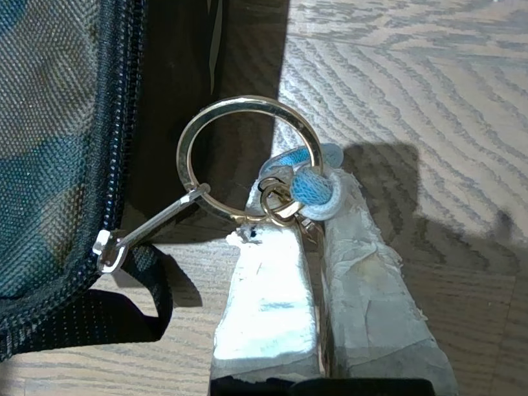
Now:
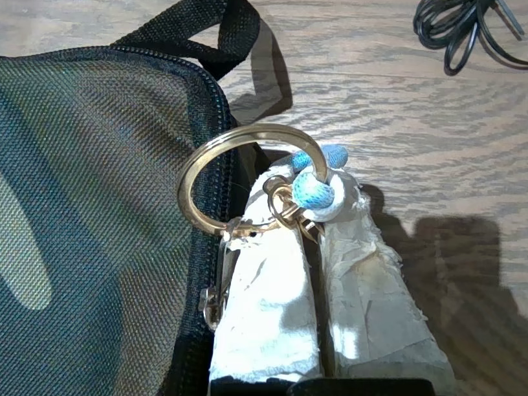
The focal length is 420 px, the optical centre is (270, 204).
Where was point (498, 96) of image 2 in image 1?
out of view
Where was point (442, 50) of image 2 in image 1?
out of view
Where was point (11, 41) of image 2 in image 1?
out of view
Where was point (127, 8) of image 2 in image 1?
out of view
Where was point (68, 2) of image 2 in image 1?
out of view
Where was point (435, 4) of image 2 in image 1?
out of view
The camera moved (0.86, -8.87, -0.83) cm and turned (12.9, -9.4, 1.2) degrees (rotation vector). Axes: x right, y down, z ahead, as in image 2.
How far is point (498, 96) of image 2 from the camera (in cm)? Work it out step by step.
Same point in image 1: out of view, so can't triangulate
Estimated depth ≈ 28.0 cm
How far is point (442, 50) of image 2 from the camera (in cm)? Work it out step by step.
Same point in image 1: out of view, so can't triangulate
Estimated depth ≈ 29.0 cm
